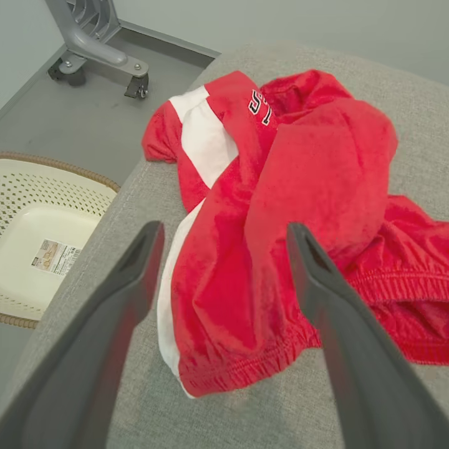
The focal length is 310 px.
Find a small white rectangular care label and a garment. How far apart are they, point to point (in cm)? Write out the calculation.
Small white rectangular care label: at (57, 254), depth ≈ 60.1 cm
Garment: at (281, 148), depth ≈ 18.8 cm
Gap across the image ≈ 37.5 cm
Depth gap = 60.1 − 18.8 = 41.3 cm
Distance = √(gap across the image² + depth gap²) = √(37.5² + 41.3²) = 55.8 cm
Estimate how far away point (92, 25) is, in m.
0.78
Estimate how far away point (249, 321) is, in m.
0.15
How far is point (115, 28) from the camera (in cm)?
77.7
